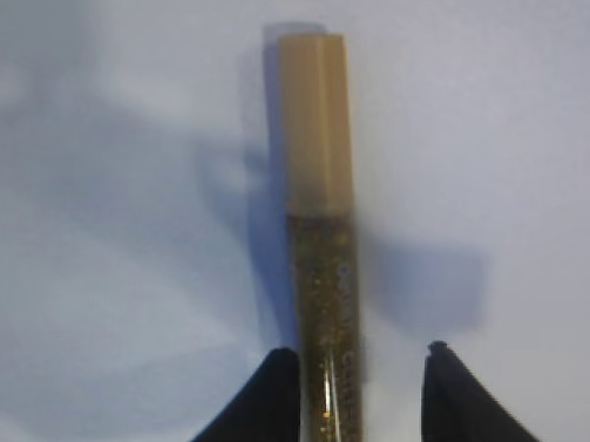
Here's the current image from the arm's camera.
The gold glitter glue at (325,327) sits 0.015 meters from the gripper's fingertips.
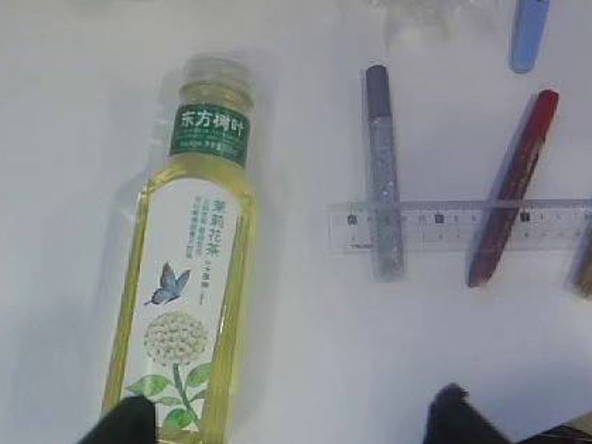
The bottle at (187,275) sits 0.210 meters from the gripper's fingertips.
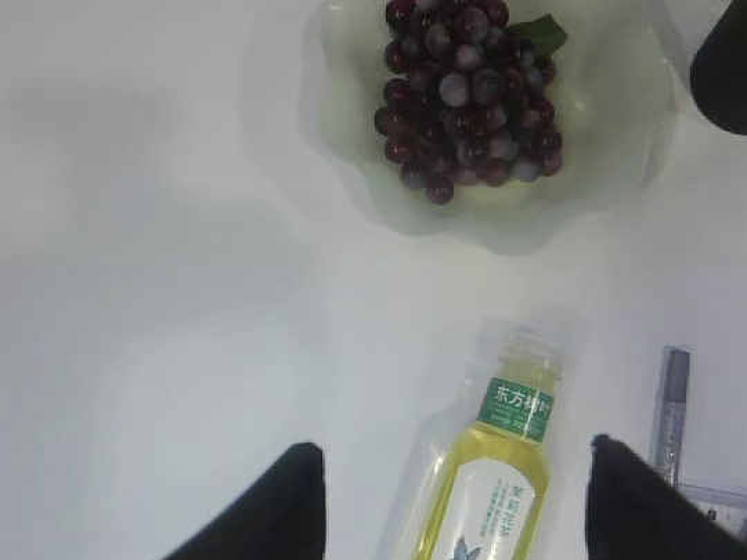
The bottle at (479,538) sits 0.260 meters from the gripper's fingertips.
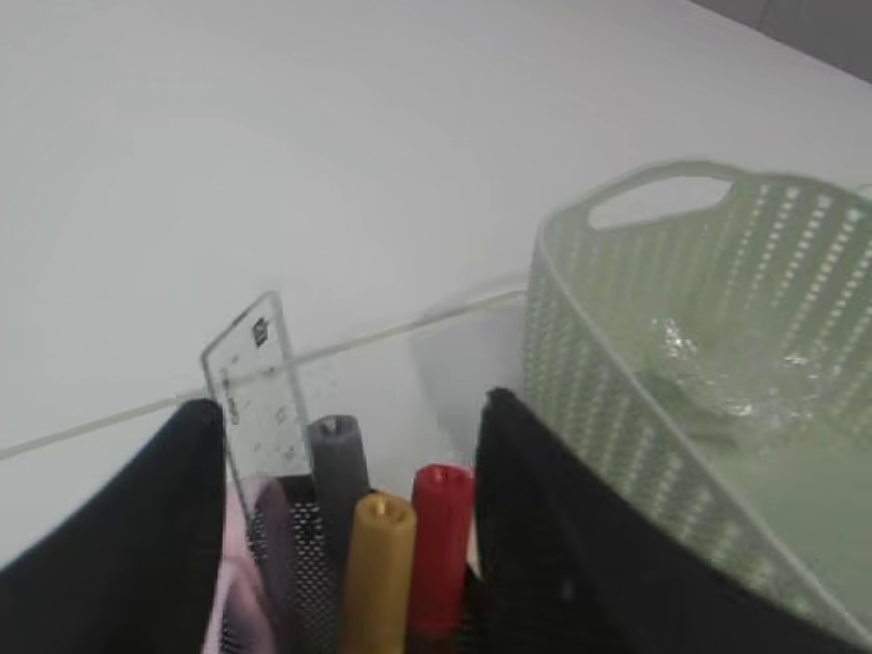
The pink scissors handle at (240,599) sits 0.060 meters from the gripper's fingertips.
